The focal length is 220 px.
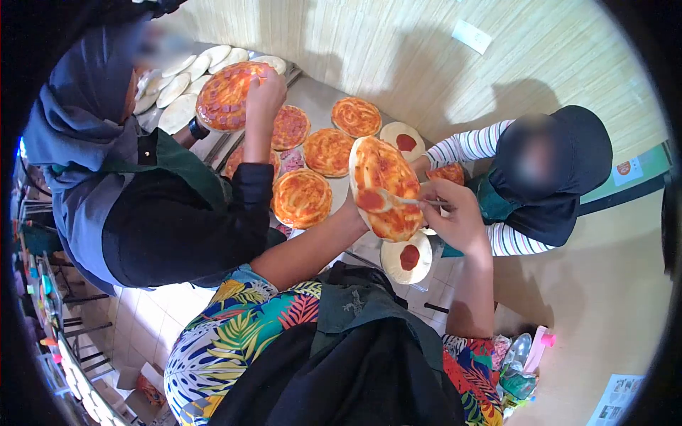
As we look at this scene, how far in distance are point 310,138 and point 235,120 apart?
395mm

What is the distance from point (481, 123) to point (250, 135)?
3.264 ft

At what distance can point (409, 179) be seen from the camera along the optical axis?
40.5 centimetres

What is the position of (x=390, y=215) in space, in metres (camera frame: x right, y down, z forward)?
(0.072, -0.013, 0.341)

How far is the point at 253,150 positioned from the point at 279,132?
0.476m

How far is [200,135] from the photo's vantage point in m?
0.408

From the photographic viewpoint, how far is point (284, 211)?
677mm

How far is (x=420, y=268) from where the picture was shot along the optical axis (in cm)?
74.9

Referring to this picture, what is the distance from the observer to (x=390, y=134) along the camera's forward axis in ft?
2.573

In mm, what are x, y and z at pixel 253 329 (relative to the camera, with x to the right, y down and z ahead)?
(-90, 102, 181)

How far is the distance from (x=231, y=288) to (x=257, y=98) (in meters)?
0.295

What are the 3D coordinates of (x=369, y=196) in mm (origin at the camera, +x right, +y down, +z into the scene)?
(34, -40, 308)

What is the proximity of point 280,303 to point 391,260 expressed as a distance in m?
0.535

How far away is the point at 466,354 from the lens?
26.1 centimetres

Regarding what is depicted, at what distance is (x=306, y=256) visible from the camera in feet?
1.084

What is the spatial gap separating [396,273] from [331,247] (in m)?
0.458

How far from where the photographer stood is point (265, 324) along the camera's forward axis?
190 mm

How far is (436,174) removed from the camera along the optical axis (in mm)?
839
